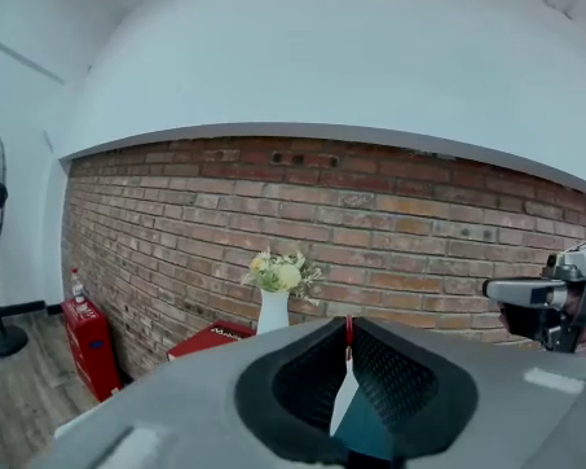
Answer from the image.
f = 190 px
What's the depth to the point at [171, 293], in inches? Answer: The point at [171, 293] sits about 31.1 in away.
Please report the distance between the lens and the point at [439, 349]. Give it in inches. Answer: I'd estimate 2.1 in.
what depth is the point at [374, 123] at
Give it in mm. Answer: About 411 mm from the camera.
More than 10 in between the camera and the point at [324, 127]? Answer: yes
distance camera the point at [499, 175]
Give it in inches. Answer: The camera is 15.6 in from the point at [499, 175].
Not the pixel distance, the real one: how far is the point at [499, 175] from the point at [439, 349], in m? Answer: Around 0.744 m.
